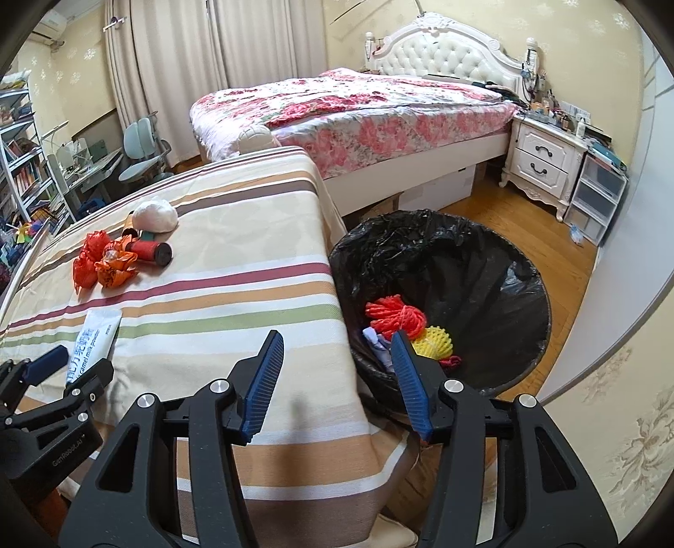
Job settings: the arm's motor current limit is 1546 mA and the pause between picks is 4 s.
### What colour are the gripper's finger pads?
Blue

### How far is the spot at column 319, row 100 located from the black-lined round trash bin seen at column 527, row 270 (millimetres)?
Roughly 772mm.

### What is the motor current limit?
The motor current limit is 1546 mA.

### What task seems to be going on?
Putting items into a bin

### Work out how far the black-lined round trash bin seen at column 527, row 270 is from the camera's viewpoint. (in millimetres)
I'd say 266mm.

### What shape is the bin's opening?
The bin's opening is round.

